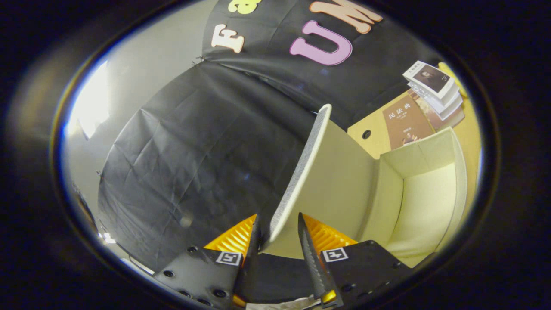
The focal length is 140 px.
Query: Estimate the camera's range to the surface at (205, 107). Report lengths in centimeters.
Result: 77.3 centimeters.
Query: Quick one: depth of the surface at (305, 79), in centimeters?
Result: 76.1 centimeters.
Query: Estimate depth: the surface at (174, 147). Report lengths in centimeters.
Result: 65.9 centimeters.
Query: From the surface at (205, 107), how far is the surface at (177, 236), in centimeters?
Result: 91.4 centimeters.
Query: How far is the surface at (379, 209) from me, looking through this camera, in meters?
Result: 0.199 meters.
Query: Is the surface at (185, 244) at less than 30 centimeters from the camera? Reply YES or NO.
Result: NO.
